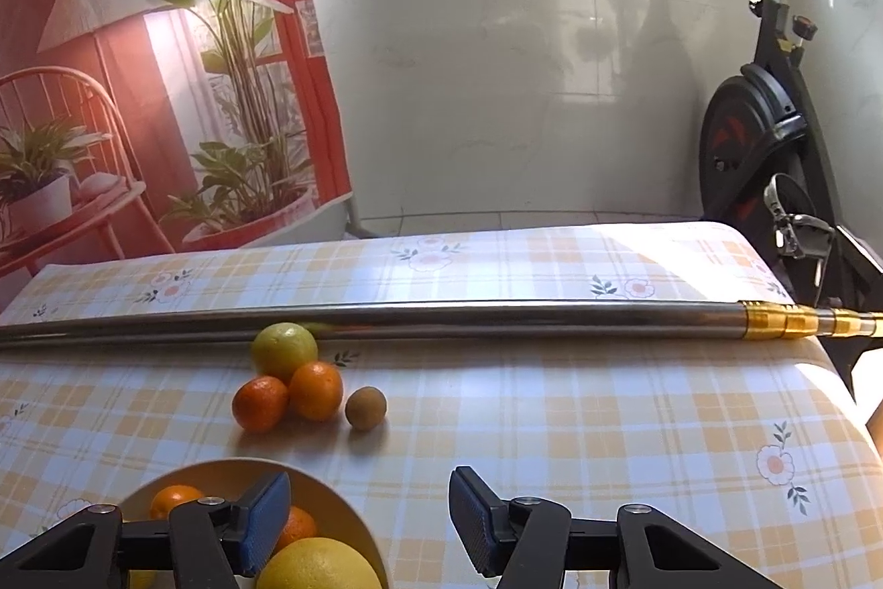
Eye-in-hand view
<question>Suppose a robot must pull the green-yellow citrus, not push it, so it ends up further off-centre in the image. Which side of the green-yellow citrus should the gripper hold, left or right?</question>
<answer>Left.</answer>
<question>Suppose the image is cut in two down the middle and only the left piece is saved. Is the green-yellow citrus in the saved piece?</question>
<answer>Yes.</answer>
